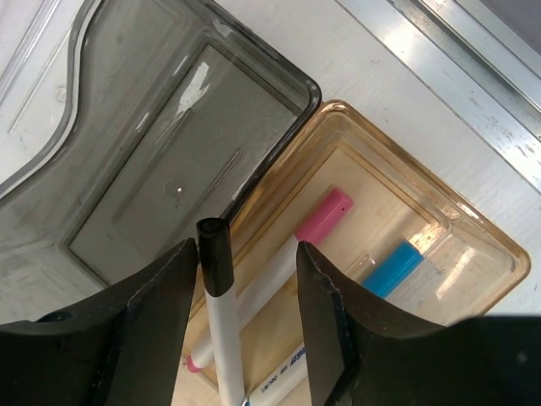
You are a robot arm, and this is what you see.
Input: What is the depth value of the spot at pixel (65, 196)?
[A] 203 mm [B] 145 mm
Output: A
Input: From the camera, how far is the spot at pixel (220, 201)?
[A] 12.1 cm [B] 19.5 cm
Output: B
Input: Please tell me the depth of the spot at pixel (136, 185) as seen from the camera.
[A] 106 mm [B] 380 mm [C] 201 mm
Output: C
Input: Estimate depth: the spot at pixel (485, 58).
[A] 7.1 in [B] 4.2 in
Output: A
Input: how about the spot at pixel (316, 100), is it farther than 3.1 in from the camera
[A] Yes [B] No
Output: A
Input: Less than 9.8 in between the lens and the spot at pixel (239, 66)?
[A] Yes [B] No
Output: A
